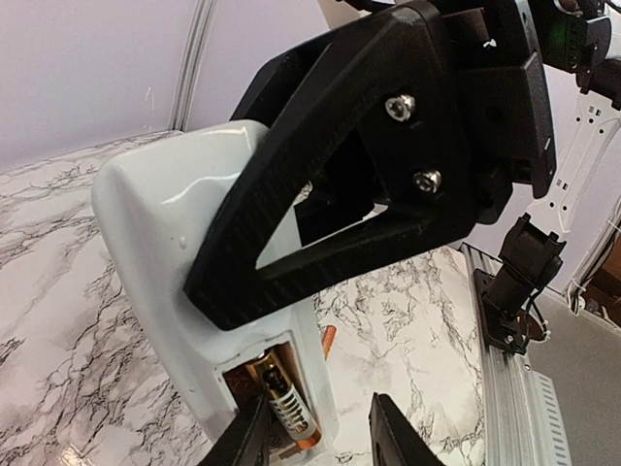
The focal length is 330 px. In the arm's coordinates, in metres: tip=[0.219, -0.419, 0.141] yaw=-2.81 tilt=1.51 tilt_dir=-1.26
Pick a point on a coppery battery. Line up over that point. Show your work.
Coppery battery: at (266, 369)
Spot straight below the gripper: (308, 428)
Gap right in the picture ≈ -0.019 m
Gap up in the picture ≈ 0.002 m
Picture right, in the arm's axes = (cos(yaw), sin(yaw)) = (cos(-2.81), sin(-2.81)) = (-0.946, -0.326)
Picture up, in the arm's axes = (-sin(yaw), cos(yaw)) = (0.326, -0.946)
Move = gap right × picture right + gap up × picture up = -0.019 × (-0.946, -0.326) + 0.002 × (0.326, -0.946) = (0.019, 0.004) m
Goal = tip + move = (0.219, -0.419) + (0.019, 0.004) = (0.238, -0.415) m
Length of the move = √(0.019² + 0.004²) = 0.019 m
Lined up already (within 0.02 m)? 0.019 < 0.02, so yes
